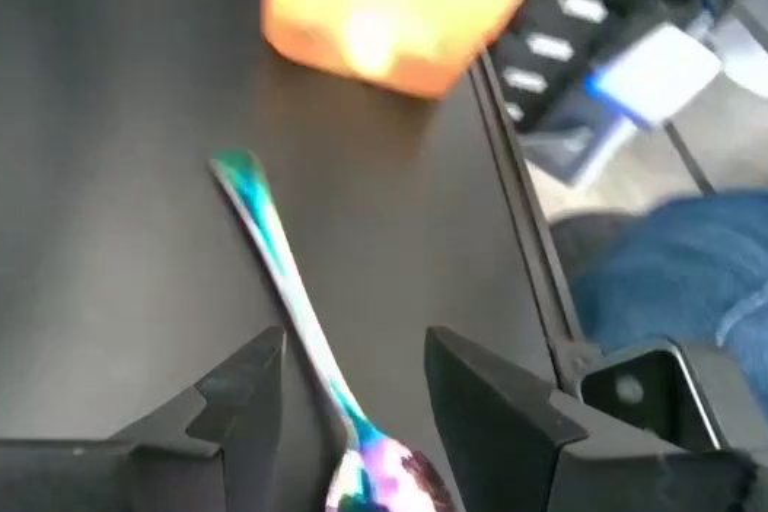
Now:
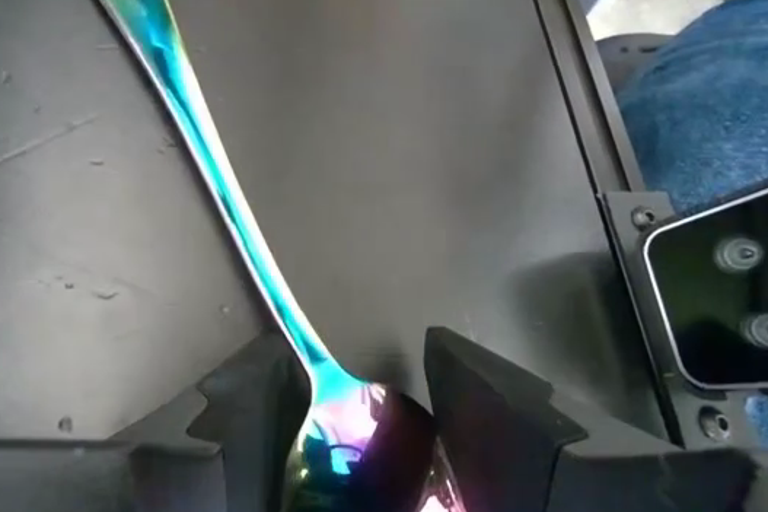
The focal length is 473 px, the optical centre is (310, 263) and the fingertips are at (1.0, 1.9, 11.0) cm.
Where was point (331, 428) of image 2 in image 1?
[361, 470]
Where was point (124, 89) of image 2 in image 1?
[216, 221]
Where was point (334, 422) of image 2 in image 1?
[364, 465]
